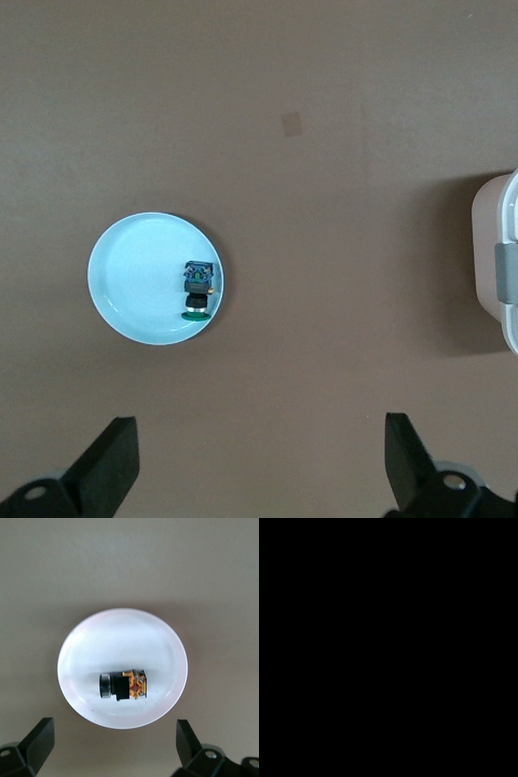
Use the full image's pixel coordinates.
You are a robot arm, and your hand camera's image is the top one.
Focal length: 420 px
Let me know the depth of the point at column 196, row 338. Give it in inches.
23.9 inches
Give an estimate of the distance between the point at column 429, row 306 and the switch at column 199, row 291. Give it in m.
0.322 meters
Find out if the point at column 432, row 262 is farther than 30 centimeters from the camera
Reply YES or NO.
YES
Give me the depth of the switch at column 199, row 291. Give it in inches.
22.2 inches
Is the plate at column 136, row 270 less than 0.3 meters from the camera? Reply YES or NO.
NO
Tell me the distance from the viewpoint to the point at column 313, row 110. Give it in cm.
54.8 centimeters
